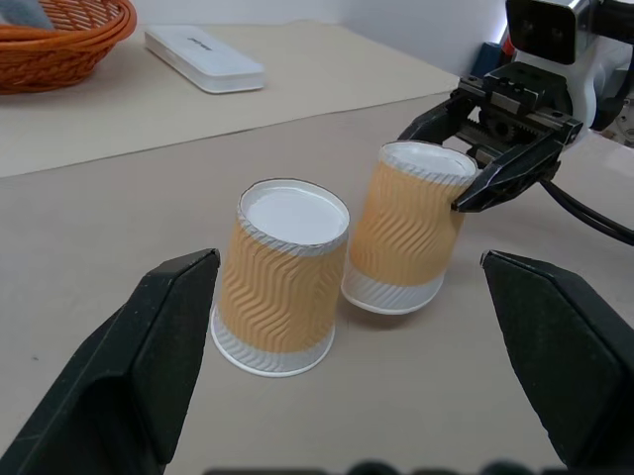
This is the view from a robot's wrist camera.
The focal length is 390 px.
* **proximity winner the surface at (84, 73) vs the surface at (166, 233):** The surface at (166, 233)
* **the surface at (163, 334) distance to camera:** 6.8 cm
* **estimated depth of the surface at (261, 301):** 18.0 cm
* **range offset the surface at (417, 101) behind the surface at (66, 294):** 38.4 cm
* **depth to the surface at (306, 431):** 18.2 cm
* **the surface at (163, 334) to the surface at (417, 101) dist:** 60.8 cm
